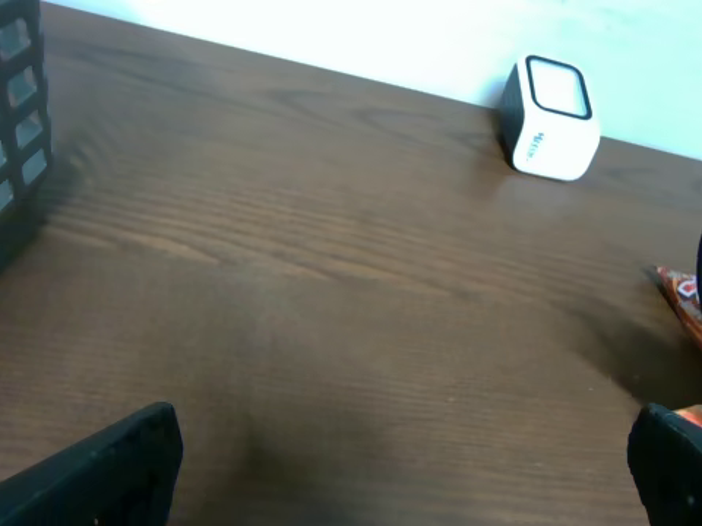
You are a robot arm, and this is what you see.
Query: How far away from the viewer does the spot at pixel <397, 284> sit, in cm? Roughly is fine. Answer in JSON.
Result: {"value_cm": 33}
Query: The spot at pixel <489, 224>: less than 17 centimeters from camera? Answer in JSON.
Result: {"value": false}
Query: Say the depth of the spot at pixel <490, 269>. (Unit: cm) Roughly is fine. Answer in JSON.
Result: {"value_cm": 36}
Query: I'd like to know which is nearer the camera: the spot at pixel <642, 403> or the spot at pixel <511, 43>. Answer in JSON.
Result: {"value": "spot at pixel <642, 403>"}
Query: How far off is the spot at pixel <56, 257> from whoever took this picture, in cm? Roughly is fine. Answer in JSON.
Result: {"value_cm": 29}
